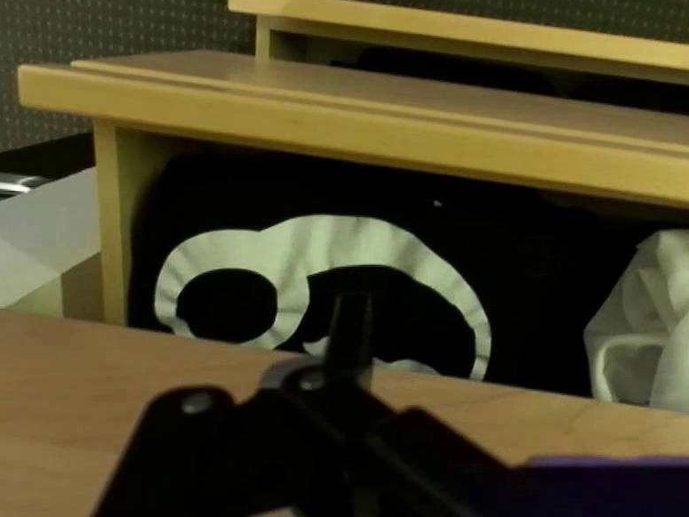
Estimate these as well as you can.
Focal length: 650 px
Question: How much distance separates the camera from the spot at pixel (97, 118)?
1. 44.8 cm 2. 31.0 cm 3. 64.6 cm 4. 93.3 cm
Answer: 2

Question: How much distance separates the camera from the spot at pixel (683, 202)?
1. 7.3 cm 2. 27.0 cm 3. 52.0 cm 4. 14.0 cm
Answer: 2

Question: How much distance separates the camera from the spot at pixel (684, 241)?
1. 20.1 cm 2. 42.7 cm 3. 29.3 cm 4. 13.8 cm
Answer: 3

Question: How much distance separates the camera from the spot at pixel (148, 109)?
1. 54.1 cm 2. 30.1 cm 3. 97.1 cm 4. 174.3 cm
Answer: 2

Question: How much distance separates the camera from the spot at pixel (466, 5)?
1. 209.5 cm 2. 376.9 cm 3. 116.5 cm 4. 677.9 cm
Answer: 3

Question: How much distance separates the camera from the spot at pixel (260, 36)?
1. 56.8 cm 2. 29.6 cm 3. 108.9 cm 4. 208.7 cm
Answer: 1

